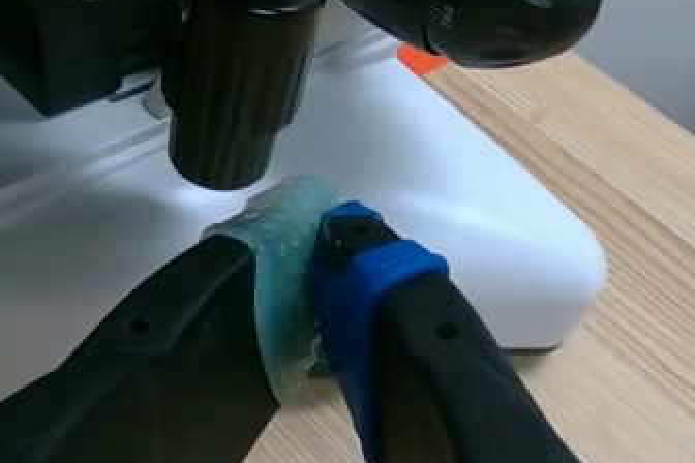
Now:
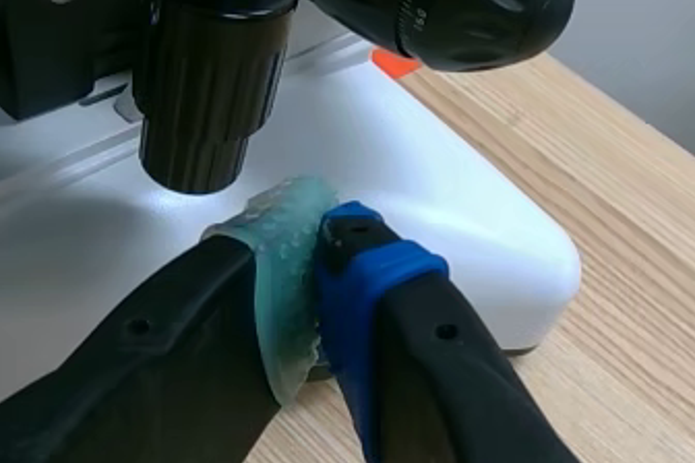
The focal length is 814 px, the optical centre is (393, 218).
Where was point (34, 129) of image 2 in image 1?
[63, 124]
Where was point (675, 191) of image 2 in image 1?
out of view
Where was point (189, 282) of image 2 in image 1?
on the gripper
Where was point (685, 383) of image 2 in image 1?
out of view
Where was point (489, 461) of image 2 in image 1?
on the gripper
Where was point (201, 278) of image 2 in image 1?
on the gripper
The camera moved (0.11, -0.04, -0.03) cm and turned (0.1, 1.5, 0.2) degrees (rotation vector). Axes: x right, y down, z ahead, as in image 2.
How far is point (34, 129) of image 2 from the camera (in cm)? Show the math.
Match in image 1: (63, 124)
Lens distortion: small
Without the rotation = (63, 124) rotated by (-0.1, -1.5, -0.2) degrees = (38, 126)
Disparity in x = 38 - 34 = 4 px, too small to triangulate
Depth ≈ 18.6 cm
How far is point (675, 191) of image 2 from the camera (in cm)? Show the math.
Match in image 1: out of view, so can't triangulate
Depth ≈ 37.2 cm
